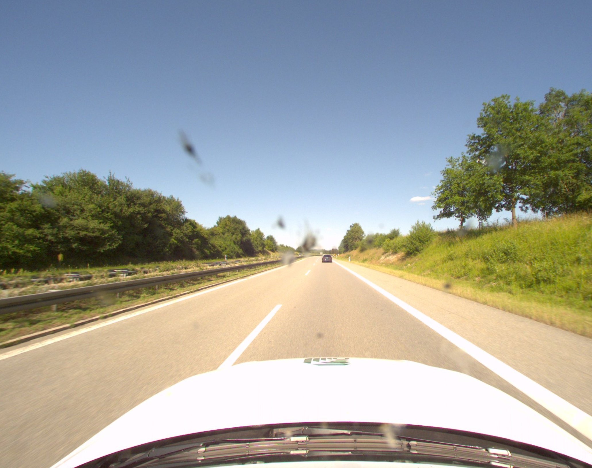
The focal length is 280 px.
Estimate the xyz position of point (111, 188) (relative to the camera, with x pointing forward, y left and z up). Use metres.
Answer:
(34.28, 20.70, 4.99)

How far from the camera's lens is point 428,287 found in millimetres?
11464

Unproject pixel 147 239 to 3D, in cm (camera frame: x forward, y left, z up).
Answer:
(3834, 1898, -76)

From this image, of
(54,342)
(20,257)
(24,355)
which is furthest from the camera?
(20,257)

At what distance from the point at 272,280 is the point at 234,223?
63.5 meters

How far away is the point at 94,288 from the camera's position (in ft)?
25.4

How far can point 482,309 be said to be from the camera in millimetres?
6674

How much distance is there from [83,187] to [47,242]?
8070 millimetres

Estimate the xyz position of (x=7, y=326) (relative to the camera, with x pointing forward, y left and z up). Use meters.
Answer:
(5.91, 5.55, -1.80)

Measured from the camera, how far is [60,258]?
82.4 feet

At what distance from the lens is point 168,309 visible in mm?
8328

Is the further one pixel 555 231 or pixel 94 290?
pixel 555 231

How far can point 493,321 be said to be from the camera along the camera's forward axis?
5.45 m

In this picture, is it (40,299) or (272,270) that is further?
(272,270)

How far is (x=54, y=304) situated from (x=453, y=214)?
3633 cm

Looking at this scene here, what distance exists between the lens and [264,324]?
20.1 ft

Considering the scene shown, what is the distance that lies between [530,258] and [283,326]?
45.4 feet

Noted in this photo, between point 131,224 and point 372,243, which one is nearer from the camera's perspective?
point 131,224

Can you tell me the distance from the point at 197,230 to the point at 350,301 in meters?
47.3

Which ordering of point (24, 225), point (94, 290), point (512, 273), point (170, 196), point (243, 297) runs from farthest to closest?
1. point (170, 196)
2. point (24, 225)
3. point (512, 273)
4. point (243, 297)
5. point (94, 290)

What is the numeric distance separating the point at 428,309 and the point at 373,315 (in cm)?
168

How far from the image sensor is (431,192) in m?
33.1

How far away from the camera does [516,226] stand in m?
19.7
